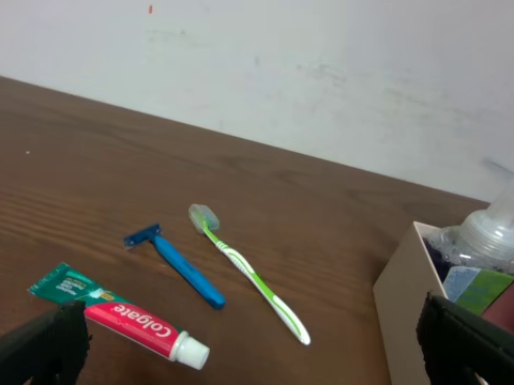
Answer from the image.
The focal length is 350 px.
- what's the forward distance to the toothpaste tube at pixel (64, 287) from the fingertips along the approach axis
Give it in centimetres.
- 14.2cm.
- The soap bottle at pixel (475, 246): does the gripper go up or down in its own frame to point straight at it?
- Move down.
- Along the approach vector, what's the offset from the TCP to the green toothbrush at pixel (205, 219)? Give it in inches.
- 10.2in along the approach axis.
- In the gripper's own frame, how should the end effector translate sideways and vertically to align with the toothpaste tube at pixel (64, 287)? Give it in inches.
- Shift 5.7in to the left and 4.5in down.
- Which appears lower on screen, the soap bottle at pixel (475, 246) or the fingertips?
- In the photo, the fingertips appear lower than the soap bottle at pixel (475, 246).
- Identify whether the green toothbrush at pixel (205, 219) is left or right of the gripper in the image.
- For the green toothbrush at pixel (205, 219), it's left.
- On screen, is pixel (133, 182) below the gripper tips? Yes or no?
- No.
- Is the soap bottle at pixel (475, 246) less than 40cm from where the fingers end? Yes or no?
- yes
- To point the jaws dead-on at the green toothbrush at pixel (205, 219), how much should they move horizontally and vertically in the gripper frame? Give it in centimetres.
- It's 4.6cm to the left and 12.2cm down.
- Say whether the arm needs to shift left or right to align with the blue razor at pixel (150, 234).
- For the blue razor at pixel (150, 234), it's left.
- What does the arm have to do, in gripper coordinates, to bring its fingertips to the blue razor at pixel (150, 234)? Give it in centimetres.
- Move 9.6cm to the left, 11.7cm down and 22.2cm forward.
